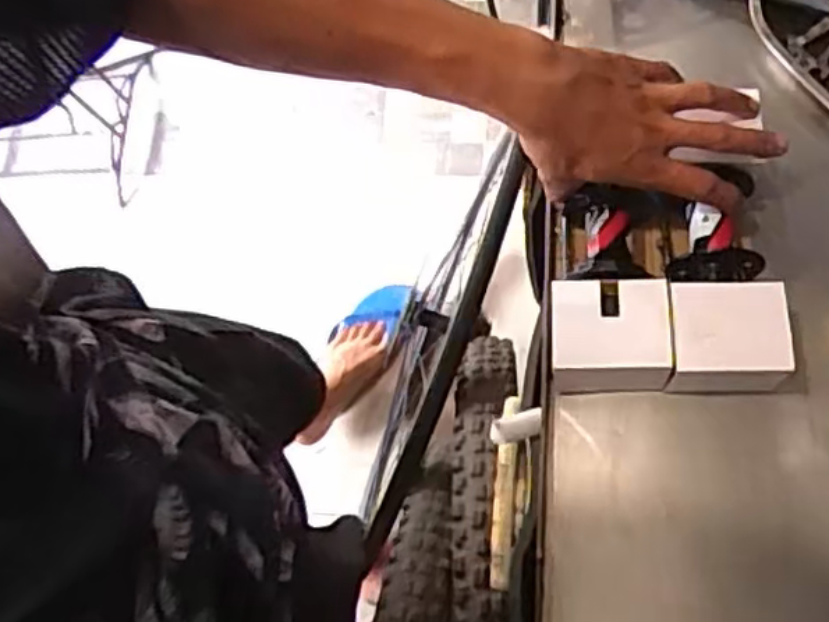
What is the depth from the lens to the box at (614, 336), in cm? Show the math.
Opposite edges: (551, 336), (671, 336)
Actual size across the view ≈ 7.9 cm
Size in pixels = 671 - 551 = 120 px
Focal length ≈ 870 px
Distance = focal length · actual size / size in pixels = 870 · 7.9 / 120 = 57.3 cm
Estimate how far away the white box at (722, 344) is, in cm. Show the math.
Opposite edges: (672, 338), (793, 338)
Actual size across the view ≈ 7.9 cm
Size in pixels = 793 - 672 = 121 px
Distance = focal length · actual size / size in pixels = 870 · 7.9 / 121 = 56.8 cm
